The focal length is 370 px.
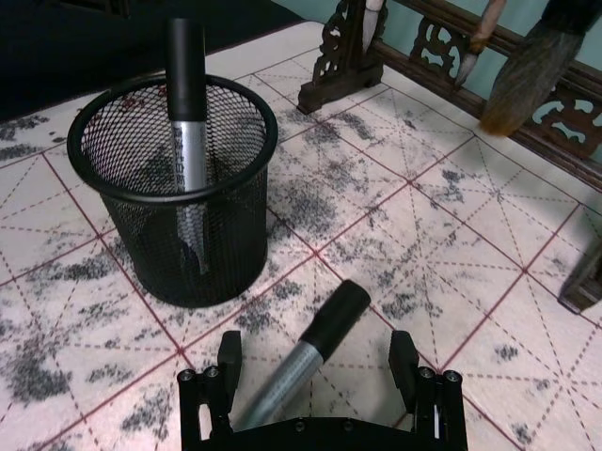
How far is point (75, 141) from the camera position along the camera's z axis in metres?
0.152

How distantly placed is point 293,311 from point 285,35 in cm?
33.6

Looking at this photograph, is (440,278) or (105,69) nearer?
(440,278)

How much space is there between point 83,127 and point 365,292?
0.531 feet

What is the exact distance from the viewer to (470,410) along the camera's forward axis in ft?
0.621

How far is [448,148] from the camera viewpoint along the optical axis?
316 millimetres

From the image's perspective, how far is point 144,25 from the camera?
1.340 feet

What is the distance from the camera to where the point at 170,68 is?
17.0 cm

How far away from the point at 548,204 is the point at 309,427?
0.275 meters

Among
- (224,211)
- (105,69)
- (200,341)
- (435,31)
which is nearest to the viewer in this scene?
(224,211)

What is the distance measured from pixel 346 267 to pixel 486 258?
0.097 metres

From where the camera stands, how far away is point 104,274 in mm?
220

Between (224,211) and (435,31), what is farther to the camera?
(435,31)

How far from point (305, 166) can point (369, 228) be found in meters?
0.073

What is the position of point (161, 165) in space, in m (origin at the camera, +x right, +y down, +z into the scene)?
(-0.095, -0.041, 0.255)

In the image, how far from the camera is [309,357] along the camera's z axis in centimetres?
18.7

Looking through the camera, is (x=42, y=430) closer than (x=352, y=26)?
Yes

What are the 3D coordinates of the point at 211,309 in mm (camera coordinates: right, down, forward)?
(-50, 48, 212)

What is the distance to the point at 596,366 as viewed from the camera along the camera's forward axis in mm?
208

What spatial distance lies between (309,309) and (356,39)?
0.228 metres

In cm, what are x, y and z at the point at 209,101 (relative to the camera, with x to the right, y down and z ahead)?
(-4.8, -6.7, 19.9)

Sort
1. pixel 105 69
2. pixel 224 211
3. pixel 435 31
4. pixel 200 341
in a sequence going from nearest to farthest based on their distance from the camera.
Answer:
pixel 224 211 → pixel 200 341 → pixel 435 31 → pixel 105 69

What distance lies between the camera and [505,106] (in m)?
0.220
